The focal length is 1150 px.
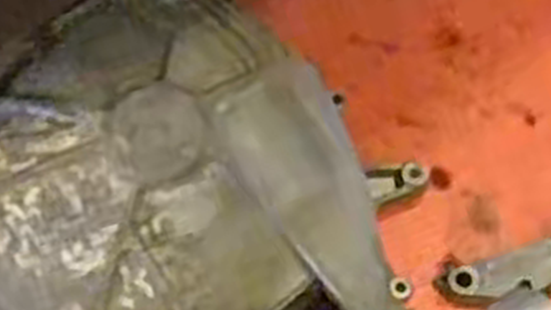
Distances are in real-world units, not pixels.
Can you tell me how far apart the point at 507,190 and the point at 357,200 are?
106 millimetres

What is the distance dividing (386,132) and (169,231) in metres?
0.175

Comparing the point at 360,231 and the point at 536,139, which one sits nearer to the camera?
the point at 360,231

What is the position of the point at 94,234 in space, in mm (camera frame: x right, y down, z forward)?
(-87, 39, 555)

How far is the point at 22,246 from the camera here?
0.567m

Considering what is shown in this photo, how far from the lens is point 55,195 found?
0.562 m

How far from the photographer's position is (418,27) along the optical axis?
0.703 m

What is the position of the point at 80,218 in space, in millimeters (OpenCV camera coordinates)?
(-95, 31, 558)

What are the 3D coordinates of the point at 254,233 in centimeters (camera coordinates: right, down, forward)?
(-1.0, 3.8, 55.7)

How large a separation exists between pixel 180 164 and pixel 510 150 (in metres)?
0.214

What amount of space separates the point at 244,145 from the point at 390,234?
4.66 inches

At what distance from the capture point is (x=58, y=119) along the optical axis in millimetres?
568

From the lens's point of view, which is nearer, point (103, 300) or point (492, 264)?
point (103, 300)

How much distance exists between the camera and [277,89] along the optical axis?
1.907 ft

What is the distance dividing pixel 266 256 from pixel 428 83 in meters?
0.185

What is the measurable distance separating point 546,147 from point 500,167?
32mm

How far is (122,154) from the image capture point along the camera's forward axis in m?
0.555

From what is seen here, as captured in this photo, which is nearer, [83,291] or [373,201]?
[83,291]

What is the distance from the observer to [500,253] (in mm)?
638

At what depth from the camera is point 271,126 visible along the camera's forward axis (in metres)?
0.571

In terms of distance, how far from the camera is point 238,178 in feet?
1.838
